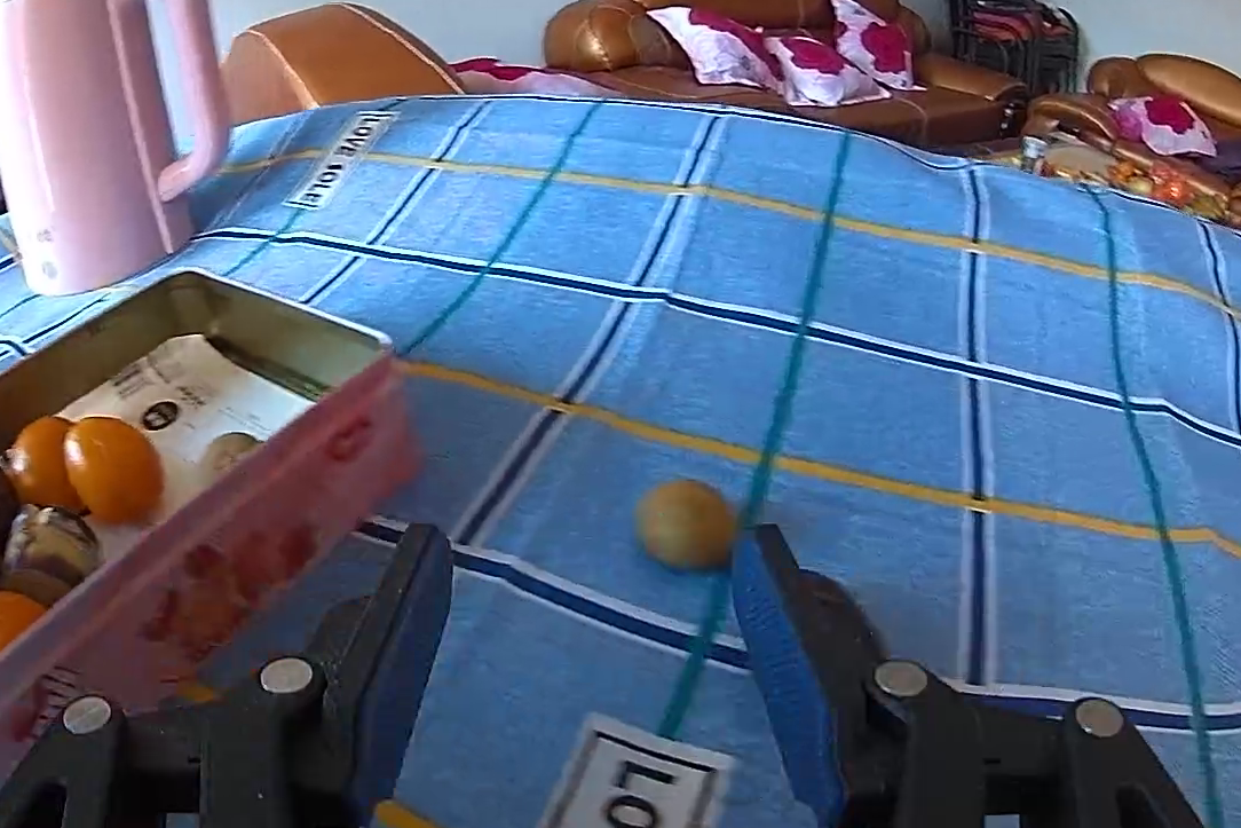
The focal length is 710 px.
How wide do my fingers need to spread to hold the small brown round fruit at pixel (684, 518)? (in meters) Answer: 0.029 m
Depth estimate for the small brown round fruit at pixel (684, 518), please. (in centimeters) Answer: 19.2 cm
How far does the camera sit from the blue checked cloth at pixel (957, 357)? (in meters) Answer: 0.273 m
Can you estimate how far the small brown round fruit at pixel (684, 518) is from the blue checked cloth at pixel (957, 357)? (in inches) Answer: 6.3 in
